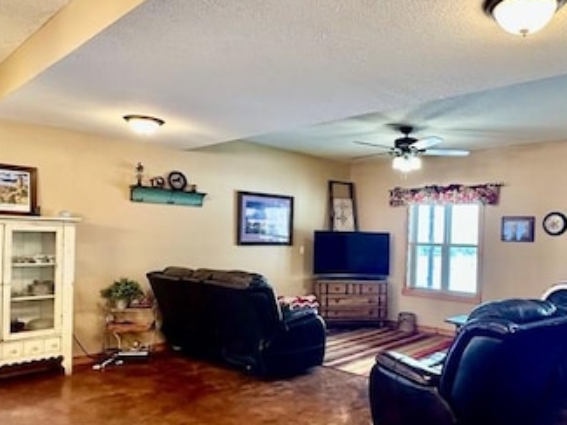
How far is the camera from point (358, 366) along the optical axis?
5.01 meters

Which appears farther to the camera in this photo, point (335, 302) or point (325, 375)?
point (335, 302)

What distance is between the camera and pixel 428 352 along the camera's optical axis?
5567 mm

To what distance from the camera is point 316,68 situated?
3122mm

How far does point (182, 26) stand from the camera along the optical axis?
105 inches

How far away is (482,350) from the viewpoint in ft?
8.05

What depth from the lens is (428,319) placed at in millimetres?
6887

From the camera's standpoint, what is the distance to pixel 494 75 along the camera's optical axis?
2991 mm

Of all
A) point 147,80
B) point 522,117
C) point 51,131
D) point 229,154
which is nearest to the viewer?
point 147,80

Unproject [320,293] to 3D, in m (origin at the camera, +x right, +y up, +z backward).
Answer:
(0.60, -1.24, -7.31)

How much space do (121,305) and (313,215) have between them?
3177 mm

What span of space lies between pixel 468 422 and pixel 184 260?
174 inches

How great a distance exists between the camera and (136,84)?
3.73 meters

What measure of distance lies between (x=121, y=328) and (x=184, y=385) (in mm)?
1194

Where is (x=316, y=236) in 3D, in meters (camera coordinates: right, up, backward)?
(0.55, -0.37, -7.33)

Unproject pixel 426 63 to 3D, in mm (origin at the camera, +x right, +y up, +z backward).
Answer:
(883, 896, -2899)

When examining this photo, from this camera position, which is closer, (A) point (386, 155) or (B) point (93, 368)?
(B) point (93, 368)

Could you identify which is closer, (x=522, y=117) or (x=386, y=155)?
(x=522, y=117)

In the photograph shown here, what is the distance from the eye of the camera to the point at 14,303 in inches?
194

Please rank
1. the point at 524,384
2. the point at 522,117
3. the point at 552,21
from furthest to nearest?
the point at 522,117 > the point at 524,384 > the point at 552,21

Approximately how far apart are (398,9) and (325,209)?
18.5ft

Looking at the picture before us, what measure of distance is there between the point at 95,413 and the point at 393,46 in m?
3.40

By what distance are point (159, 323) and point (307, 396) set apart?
249 cm
